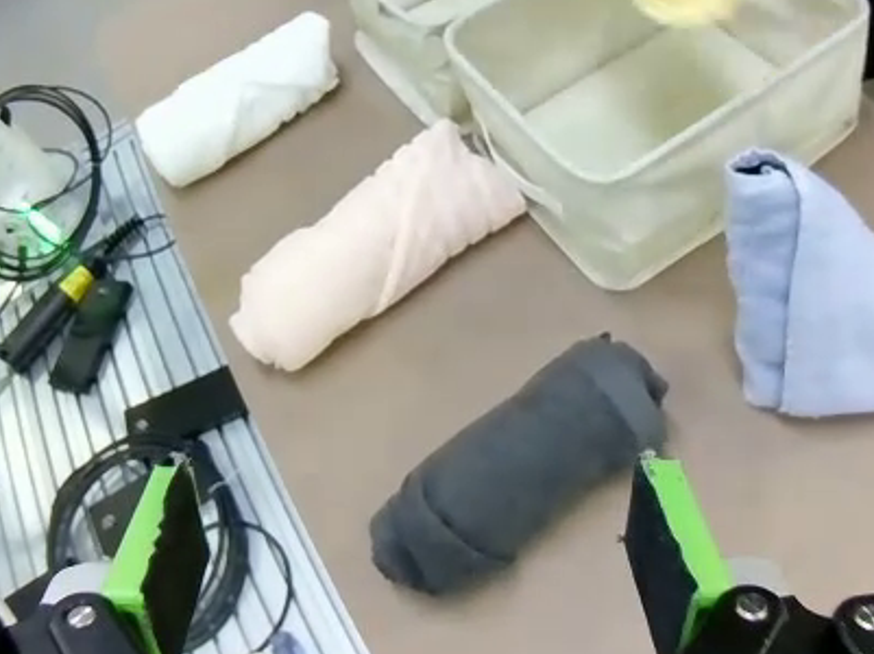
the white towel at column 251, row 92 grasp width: 0.089 m.
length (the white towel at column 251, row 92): 0.209 m.
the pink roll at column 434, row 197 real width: 0.088 m.
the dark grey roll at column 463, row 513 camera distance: 0.449 m.
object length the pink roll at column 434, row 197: 0.239 m.
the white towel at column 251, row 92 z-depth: 0.747 m.
